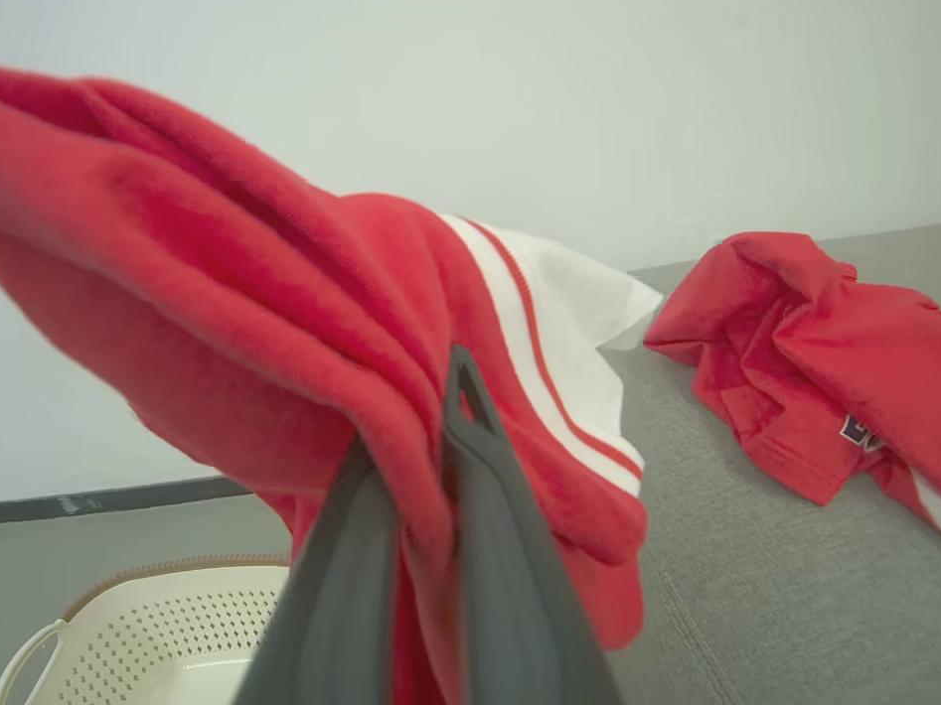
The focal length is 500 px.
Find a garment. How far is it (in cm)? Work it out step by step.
Position in the image: (853, 380)
Opposite edges: (808, 498), (912, 290)
Apparent size = sqrt((912 - 808)^2 + (498 - 290)^2) = 233 px
Real size ≈ 12.0 cm
Depth = focal length * real size / apparent size = 500 * 12.0 / 233 = 25.8 cm
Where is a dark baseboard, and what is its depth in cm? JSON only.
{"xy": [159, 494], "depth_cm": 81.2}
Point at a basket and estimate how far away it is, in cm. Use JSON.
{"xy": [159, 634], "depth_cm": 55.7}
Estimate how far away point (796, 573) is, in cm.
22.7
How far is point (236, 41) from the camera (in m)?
0.495
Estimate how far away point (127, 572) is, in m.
0.526
